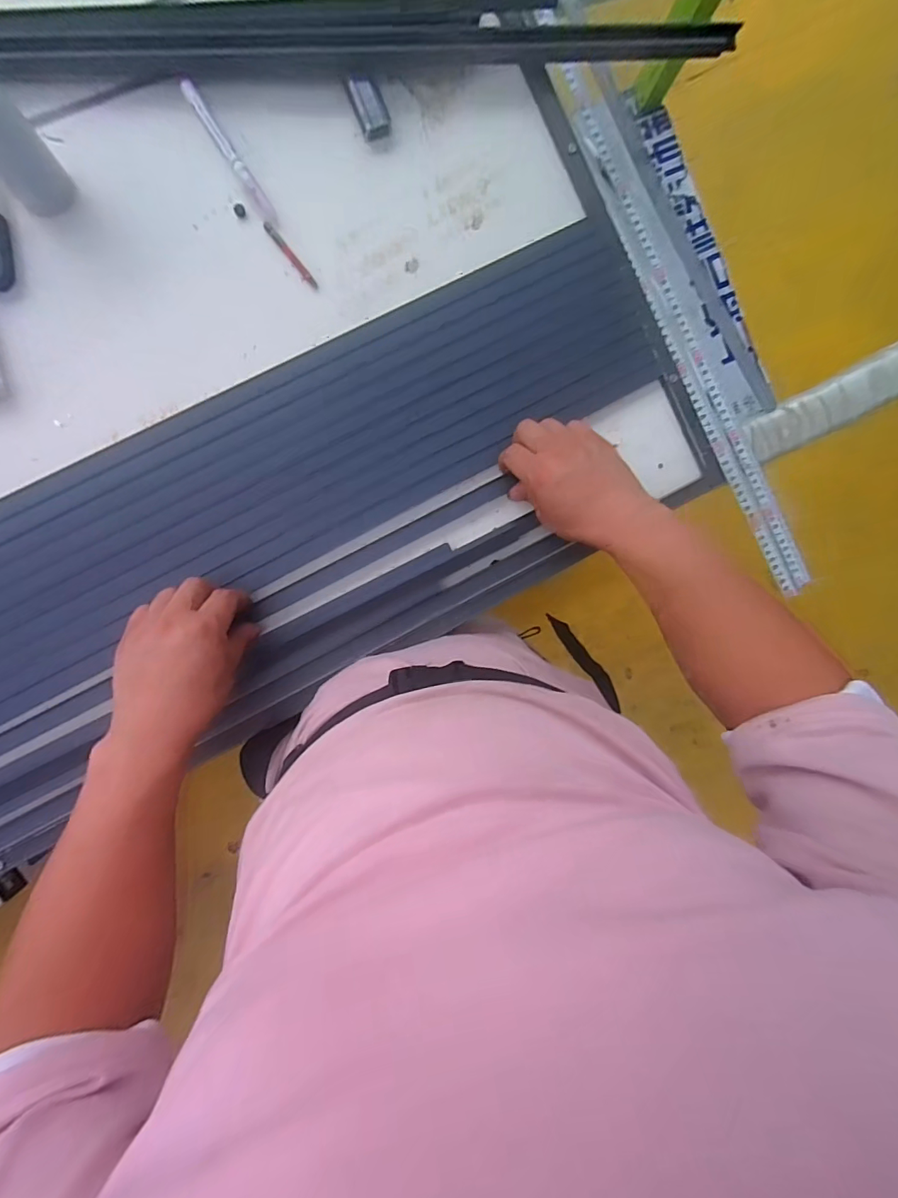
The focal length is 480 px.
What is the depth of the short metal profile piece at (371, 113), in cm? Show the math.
Edges: (356, 76), (382, 139)
True size: about 6.2 cm
Apparent size = sqrt((382 - 356)^2 + (139 - 76)^2) = 68 px
Depth = focal length * true size / apparent size = 480 * 6.2 / 68 = 43.8 cm
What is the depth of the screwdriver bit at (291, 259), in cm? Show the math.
Edges: (264, 221), (317, 290)
True size: about 8.0 cm
Apparent size = sqrt((317 - 264)^2 + (290 - 221)^2) = 87 px
Depth = focal length * true size / apparent size = 480 * 8.0 / 87 = 44.1 cm
